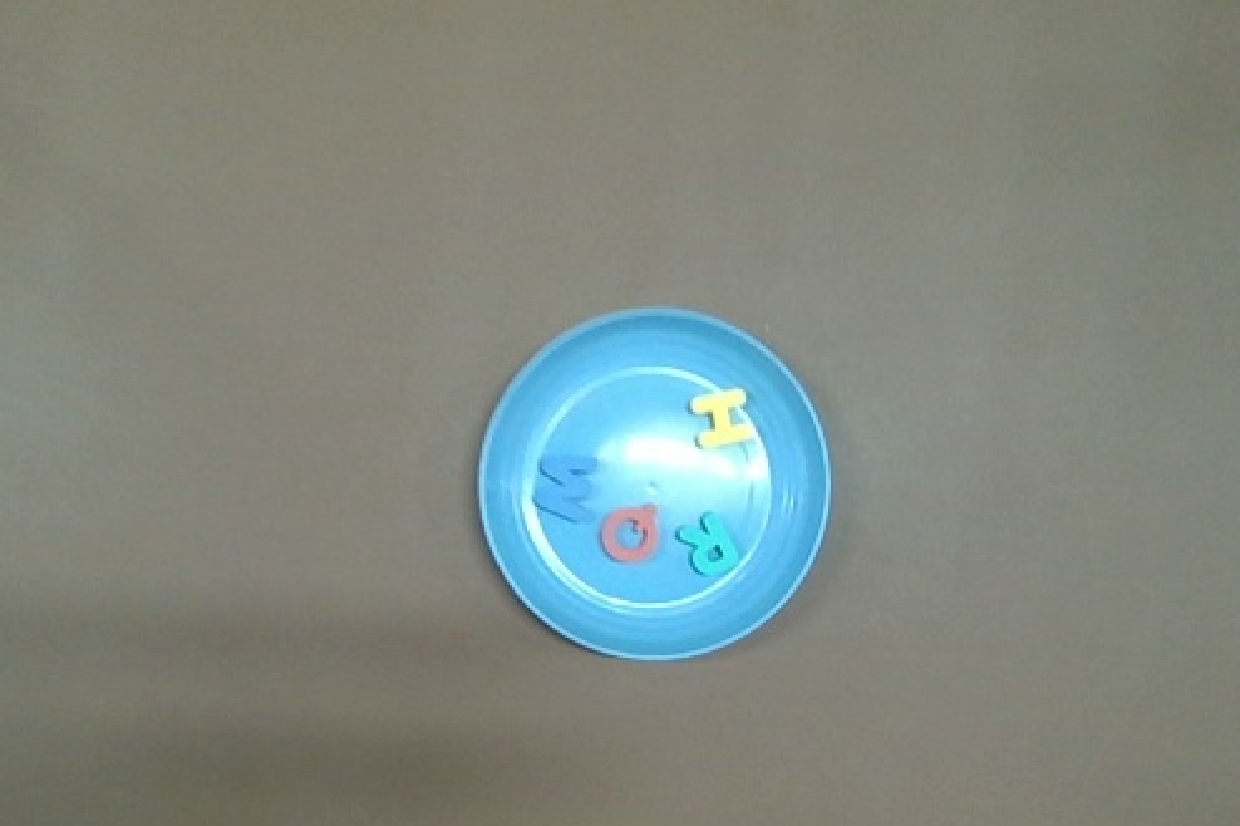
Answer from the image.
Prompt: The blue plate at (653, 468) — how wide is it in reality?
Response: about 19.7 centimetres

